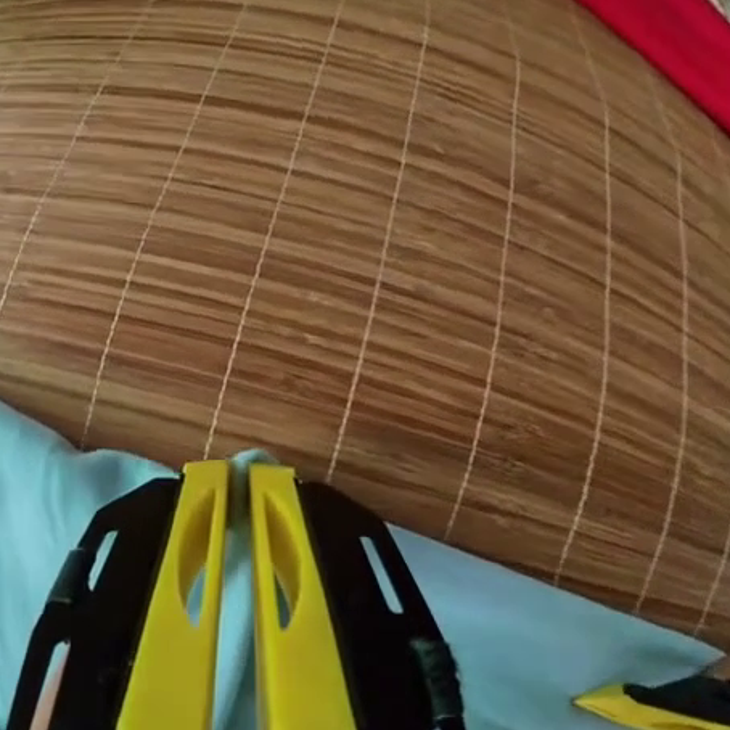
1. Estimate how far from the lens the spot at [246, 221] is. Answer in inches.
The spot at [246, 221] sits 7.8 inches from the camera.
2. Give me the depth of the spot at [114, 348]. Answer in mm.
The distance from the camera to the spot at [114, 348] is 170 millimeters.
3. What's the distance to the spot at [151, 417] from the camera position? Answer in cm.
The z-distance from the camera to the spot at [151, 417] is 16.9 centimeters.
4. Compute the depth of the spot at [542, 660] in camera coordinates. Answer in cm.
The spot at [542, 660] lies at roughly 17.7 centimeters from the camera.
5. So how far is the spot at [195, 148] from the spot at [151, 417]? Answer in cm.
Measured in 3D, the distance from the spot at [195, 148] to the spot at [151, 417] is 13.2 centimeters.
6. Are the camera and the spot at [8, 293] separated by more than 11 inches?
No.
